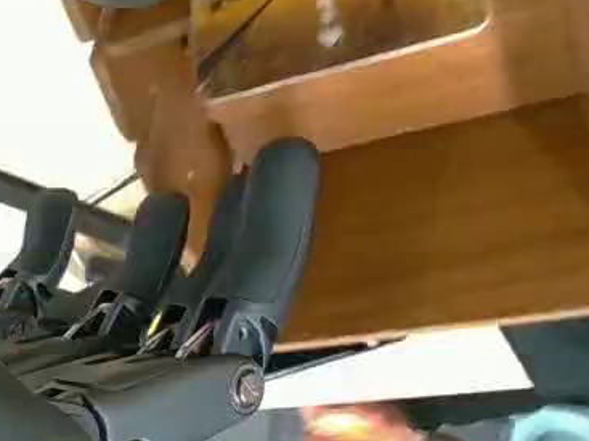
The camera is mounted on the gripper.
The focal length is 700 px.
Who is nearer to the camera, the point at (26, 16) or the point at (512, 47)?

Should be the point at (512, 47).

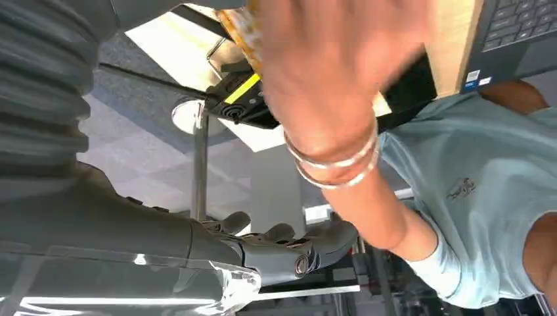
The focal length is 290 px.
Who is nearer to the camera, the point at (446, 102) or the point at (206, 45)?

Should be the point at (206, 45).

